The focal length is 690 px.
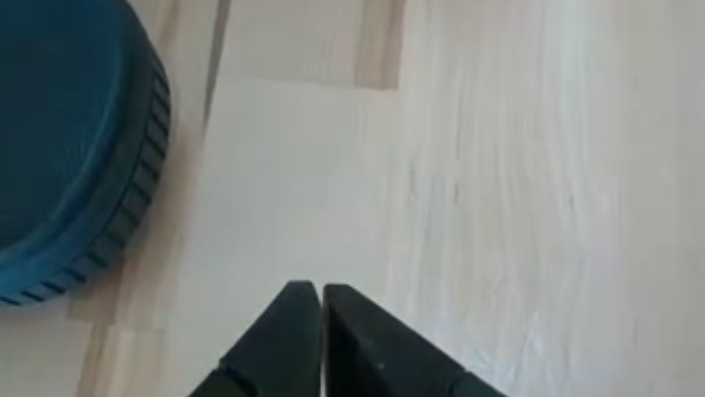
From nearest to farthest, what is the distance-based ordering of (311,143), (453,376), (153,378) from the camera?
1. (453,376)
2. (153,378)
3. (311,143)

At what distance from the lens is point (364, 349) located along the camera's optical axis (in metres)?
0.082

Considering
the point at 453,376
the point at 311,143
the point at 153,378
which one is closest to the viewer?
the point at 453,376

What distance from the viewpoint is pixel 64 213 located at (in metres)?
0.121

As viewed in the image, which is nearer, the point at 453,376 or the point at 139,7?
the point at 453,376

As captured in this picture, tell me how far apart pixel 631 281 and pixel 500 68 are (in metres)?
0.056

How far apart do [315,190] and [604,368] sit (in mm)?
70

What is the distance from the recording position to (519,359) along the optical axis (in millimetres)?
146

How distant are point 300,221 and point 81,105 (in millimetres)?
53

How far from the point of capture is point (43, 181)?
4.83 inches

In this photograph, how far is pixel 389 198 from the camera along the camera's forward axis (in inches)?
6.17

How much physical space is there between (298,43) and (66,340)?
0.088m

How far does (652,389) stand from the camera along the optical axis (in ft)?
0.480

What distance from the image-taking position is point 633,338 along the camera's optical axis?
0.491 ft

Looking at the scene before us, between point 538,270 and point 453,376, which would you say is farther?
point 538,270

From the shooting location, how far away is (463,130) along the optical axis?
0.537ft

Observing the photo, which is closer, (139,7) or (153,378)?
(153,378)

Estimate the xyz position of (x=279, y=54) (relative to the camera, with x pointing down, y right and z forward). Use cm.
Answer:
(-3.5, -1.8, 16.8)

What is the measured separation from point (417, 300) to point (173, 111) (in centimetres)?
7.1

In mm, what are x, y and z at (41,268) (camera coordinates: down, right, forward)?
(13, -58, 121)

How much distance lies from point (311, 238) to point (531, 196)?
50mm

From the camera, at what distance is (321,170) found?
15.8cm

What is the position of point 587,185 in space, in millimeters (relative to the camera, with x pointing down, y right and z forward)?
(-3, 51, 161)
